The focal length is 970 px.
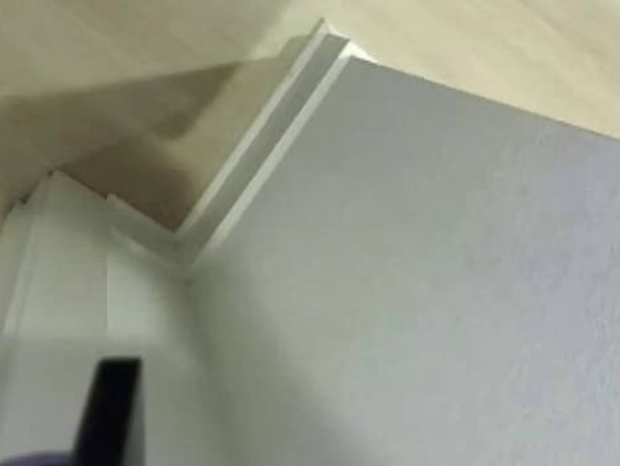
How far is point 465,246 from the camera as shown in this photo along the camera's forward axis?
0.708 m

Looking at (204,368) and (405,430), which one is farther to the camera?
(204,368)

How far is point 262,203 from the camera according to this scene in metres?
1.210

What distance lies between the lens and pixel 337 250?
35.72 inches

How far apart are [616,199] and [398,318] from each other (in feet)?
0.647

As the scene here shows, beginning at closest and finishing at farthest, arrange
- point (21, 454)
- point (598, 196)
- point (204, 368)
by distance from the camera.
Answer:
point (21, 454) < point (598, 196) < point (204, 368)

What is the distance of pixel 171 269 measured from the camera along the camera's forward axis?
126.0 centimetres

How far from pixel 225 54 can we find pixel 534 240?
0.808 metres

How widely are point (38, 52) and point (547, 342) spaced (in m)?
0.942

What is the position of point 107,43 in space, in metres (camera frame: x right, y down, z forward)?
(-0.277, -0.258, 1.316)

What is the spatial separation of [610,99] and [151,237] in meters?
0.717

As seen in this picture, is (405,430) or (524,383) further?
(405,430)

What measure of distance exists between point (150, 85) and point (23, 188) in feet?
0.755

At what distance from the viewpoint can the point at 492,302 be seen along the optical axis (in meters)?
0.633

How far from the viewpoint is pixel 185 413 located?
80.6 centimetres

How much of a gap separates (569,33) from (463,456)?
3.415ft

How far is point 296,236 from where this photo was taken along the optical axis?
3.358ft

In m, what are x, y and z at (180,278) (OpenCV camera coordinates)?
(-0.170, 0.060, 1.250)

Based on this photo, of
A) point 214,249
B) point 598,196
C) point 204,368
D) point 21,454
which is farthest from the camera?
point 214,249

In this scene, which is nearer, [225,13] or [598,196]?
[598,196]

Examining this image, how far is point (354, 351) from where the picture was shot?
0.750 meters

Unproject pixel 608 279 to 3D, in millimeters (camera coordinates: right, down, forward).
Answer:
(163, 27, 550)

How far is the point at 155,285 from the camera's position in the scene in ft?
3.678
